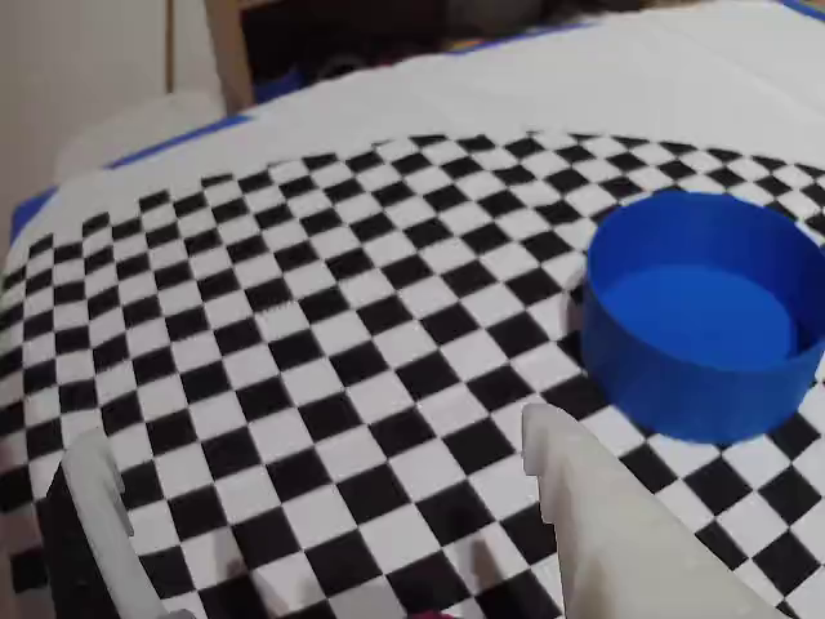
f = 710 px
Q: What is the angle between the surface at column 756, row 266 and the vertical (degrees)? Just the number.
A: 1
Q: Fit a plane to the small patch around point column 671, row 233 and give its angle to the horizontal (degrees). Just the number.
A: 90
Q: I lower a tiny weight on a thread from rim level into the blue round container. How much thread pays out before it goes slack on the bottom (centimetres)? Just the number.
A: 4
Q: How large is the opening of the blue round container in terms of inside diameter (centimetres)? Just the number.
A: 10
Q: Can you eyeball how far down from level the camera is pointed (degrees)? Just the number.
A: 42
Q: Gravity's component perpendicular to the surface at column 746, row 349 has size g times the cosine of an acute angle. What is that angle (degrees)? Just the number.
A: 1
